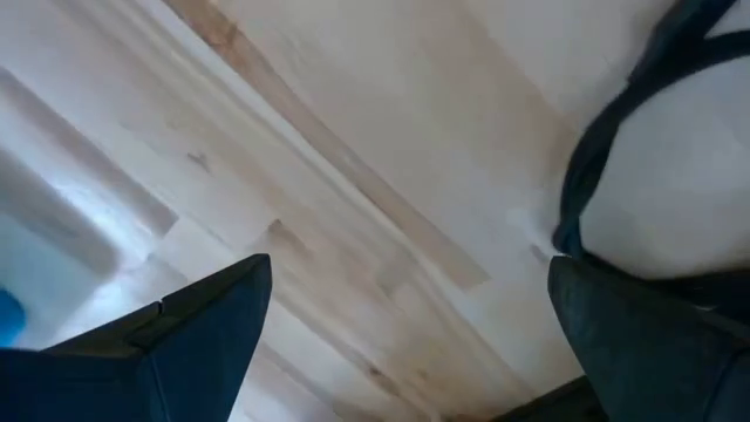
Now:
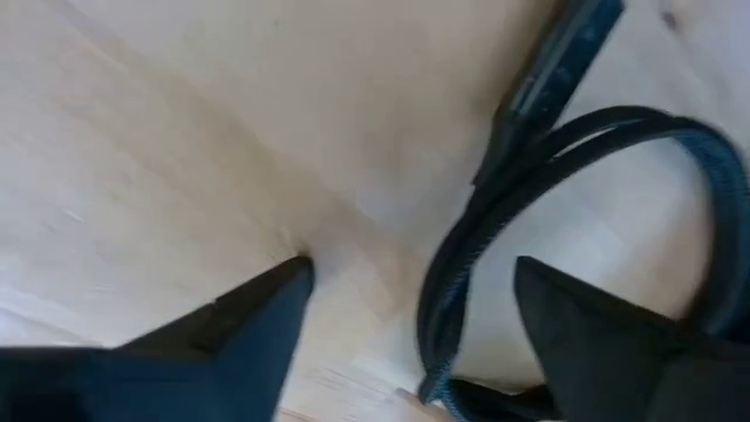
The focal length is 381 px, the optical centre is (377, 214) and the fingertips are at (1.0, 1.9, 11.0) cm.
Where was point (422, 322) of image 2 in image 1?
[567, 181]
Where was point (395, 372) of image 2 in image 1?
[534, 230]
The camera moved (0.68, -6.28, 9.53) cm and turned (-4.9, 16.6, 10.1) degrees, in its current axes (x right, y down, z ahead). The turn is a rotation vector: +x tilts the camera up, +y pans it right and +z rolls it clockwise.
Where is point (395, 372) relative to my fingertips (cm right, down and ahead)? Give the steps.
In image 1: (534, 230)
Lens distortion: small
Corrected for the turn = (534, 230) rotated by (4.9, -16.6, -10.1) degrees = (414, 181)
Shift in y = 181 - 372 = -191 px
Pixels from centre = 181 - 214 = -33 px
Depth = (focal length · move down - pixels from centre · move ahead) / shift = (381 · (-6.28) - (-33) · 9.53) / (-191) = (-2392.68 - (-314.49)) / (-191) = -2078.19 / (-191) = 10.9 cm
Right of the camera = (x - centre x) · depth / focal length = (395 - 377) · 10.9 / 381 = 0.5 cm
Down from the camera = (y - centre y) · depth / focal length = (372 - 214) · 10.9 / 381 = 4.5 cm
Offset = (right, down, depth) - fingertips = (0.5, 4.5, 10.9) - (1.0, 1.9, 11.0) = (-0.5, 2.6, -0.1) cm
Between the fingers? no
